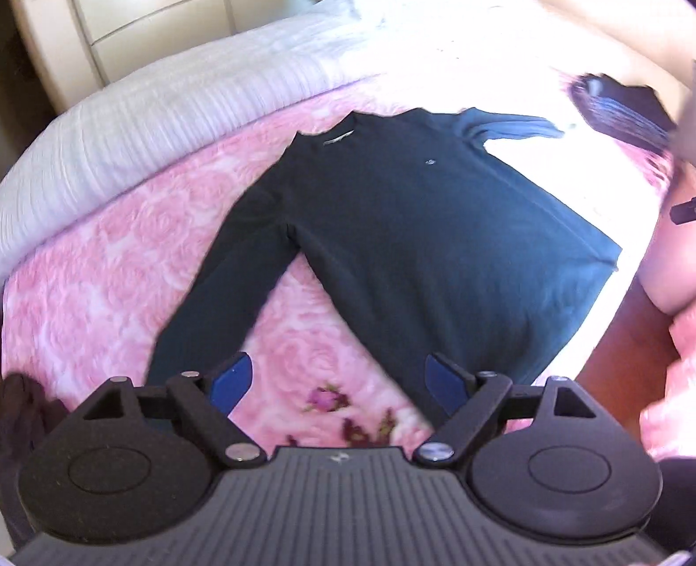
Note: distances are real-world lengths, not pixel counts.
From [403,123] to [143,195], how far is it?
596 millimetres

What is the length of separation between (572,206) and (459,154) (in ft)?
0.843

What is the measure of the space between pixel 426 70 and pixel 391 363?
933 millimetres

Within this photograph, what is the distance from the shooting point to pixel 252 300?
445 millimetres

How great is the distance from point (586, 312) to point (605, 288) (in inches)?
3.55

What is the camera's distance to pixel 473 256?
18.36 inches

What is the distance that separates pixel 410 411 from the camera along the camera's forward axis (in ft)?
1.166

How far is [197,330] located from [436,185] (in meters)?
0.455

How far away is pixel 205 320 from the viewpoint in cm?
42.6

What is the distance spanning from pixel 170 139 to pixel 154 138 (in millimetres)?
38

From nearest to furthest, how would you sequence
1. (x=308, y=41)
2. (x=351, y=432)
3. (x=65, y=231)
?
(x=351, y=432) → (x=65, y=231) → (x=308, y=41)

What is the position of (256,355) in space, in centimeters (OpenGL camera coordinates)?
(-11.7, -9.2, -40.4)

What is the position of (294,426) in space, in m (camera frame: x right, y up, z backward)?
(-0.062, -0.165, -0.352)

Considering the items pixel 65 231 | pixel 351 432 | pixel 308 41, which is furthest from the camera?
pixel 308 41

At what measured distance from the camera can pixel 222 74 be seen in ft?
2.179

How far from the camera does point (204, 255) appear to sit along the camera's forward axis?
0.504 m

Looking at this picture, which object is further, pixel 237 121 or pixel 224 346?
pixel 237 121

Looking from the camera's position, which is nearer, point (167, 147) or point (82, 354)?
point (82, 354)

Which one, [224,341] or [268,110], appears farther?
[268,110]

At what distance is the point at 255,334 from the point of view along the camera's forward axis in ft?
1.381

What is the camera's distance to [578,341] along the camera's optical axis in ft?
1.312

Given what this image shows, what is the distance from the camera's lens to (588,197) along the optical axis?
55.2 centimetres

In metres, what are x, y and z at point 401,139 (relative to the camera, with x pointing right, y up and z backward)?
(0.112, 0.301, -0.639)
